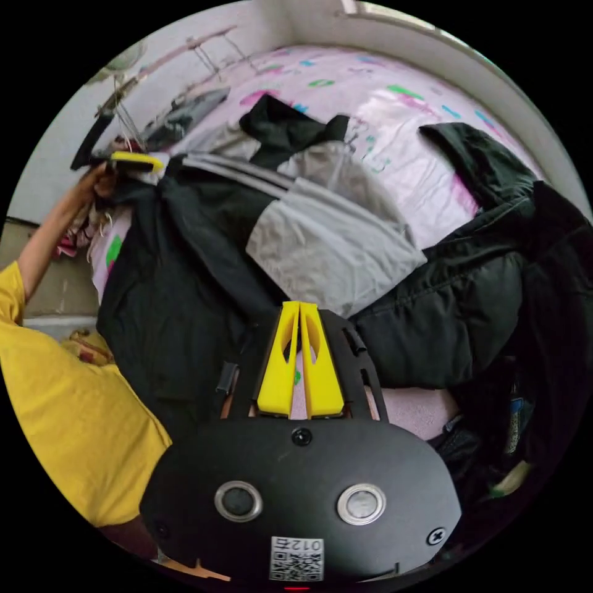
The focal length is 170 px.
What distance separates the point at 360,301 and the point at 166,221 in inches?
18.91

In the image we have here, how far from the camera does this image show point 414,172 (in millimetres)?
289

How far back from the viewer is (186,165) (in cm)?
31.6

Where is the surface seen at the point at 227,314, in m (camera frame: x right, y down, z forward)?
(-0.131, 0.021, 0.304)

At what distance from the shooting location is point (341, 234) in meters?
0.262

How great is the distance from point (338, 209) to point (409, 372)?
0.300m

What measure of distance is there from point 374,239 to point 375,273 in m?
0.057

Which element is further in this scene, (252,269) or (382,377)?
(252,269)

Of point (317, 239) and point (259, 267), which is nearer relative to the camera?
point (317, 239)

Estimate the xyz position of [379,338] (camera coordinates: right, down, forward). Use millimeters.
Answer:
(133, 57, 260)

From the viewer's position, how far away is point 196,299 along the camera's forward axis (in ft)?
1.055

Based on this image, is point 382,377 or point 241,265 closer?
point 382,377

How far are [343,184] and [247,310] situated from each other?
0.293 meters

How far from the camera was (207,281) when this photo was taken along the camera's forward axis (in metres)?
0.315

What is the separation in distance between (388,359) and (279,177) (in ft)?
1.279

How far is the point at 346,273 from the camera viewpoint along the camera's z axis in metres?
0.256

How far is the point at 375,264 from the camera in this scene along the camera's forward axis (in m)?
0.258

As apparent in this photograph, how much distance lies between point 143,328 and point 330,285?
1.538 ft

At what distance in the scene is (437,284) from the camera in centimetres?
24.6

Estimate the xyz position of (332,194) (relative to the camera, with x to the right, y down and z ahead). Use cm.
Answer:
(6.1, -19.4, 27.2)

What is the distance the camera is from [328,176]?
278 millimetres
